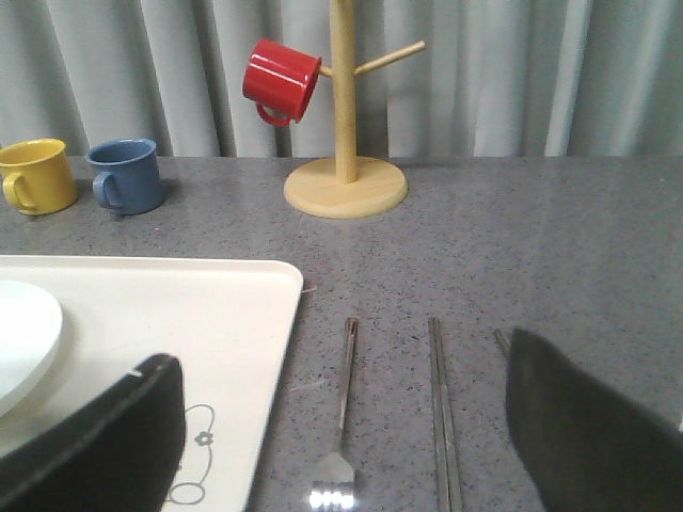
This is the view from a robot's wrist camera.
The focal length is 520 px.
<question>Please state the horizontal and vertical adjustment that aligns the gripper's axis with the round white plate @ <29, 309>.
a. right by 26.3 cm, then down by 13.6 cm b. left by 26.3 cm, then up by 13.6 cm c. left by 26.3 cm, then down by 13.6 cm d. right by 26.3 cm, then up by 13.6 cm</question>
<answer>c</answer>
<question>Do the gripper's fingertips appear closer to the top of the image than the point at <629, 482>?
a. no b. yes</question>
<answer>b</answer>
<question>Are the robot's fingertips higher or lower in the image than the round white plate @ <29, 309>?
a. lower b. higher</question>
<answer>a</answer>
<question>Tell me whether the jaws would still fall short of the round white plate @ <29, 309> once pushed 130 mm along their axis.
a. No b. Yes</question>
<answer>b</answer>
